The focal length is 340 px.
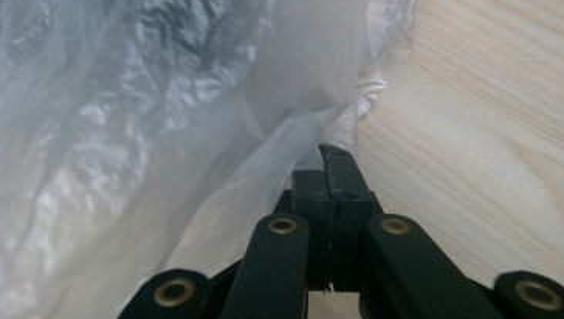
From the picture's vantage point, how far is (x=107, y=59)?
13.5 cm

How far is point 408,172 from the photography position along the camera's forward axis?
0.407 feet

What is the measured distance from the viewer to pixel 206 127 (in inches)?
4.83

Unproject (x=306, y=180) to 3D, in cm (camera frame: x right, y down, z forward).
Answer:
(0.6, 0.5, 8.8)

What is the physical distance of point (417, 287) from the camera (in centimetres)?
5.5

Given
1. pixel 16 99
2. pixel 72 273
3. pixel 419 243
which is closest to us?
pixel 419 243

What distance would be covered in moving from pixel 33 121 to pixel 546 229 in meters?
0.192

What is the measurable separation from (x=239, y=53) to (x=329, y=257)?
0.088 metres

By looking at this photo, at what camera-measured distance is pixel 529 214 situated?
117 mm

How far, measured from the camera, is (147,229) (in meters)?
0.114

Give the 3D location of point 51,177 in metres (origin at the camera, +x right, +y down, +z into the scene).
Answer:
(-0.079, 0.006, 0.117)

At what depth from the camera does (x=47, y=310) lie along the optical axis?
0.105 m

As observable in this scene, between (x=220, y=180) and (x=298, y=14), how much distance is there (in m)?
0.070

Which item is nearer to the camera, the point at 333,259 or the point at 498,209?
the point at 333,259

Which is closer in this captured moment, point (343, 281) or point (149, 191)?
point (343, 281)

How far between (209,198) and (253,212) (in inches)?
0.73

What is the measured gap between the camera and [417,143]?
0.126 meters

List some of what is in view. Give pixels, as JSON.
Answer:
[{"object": "film", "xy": [194, 106]}]
